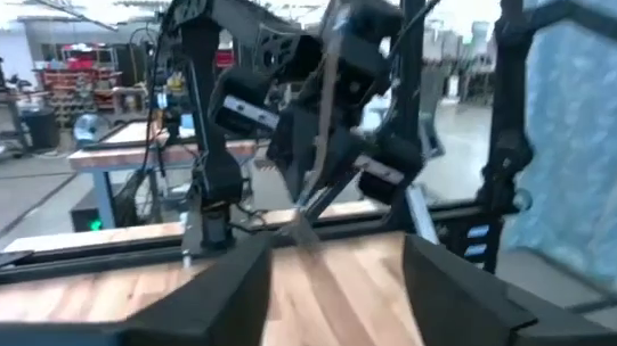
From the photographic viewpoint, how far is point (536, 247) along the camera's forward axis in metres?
2.50

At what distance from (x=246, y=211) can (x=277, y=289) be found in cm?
20.1

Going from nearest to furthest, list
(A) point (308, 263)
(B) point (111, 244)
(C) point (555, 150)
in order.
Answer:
(A) point (308, 263) < (B) point (111, 244) < (C) point (555, 150)

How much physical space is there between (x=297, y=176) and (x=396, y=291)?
344 millimetres

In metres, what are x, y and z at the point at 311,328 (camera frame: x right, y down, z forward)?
(0.004, 0.205, 0.476)

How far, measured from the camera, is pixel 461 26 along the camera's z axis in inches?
177.73

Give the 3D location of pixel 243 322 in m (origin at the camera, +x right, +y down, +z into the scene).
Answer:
(-0.013, 0.030, 0.071)

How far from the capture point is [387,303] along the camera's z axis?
1.717 ft

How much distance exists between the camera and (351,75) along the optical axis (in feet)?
0.99

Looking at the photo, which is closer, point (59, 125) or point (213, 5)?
point (213, 5)

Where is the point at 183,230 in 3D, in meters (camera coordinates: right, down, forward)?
(-0.261, 0.120, 0.765)

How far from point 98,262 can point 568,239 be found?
255.8cm

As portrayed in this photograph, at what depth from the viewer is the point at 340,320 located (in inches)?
19.27

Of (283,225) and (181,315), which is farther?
(283,225)

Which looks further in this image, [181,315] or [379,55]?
[379,55]

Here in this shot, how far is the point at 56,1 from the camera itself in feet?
15.25

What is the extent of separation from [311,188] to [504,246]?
2.77m

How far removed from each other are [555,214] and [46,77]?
18.789 ft

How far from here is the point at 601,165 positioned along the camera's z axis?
76.92 inches

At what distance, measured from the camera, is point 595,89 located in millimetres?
1900

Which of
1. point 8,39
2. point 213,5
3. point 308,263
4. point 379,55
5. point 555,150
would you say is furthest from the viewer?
point 8,39

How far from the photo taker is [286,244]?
27.97 inches

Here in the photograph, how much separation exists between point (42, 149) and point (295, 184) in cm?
592.1
